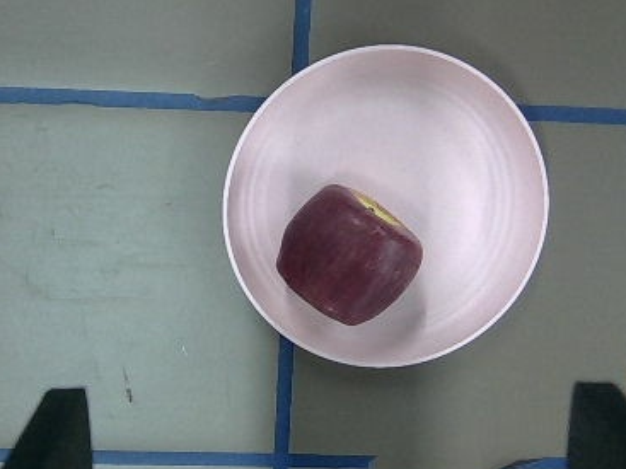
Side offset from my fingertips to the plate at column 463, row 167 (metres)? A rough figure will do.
right by 0.10 m
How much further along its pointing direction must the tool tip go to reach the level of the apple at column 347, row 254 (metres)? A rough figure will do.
approximately 0.27 m
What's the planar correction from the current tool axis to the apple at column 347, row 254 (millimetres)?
right by 24 mm; down by 39 mm
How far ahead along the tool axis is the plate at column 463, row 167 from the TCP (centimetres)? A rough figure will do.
approximately 35 cm
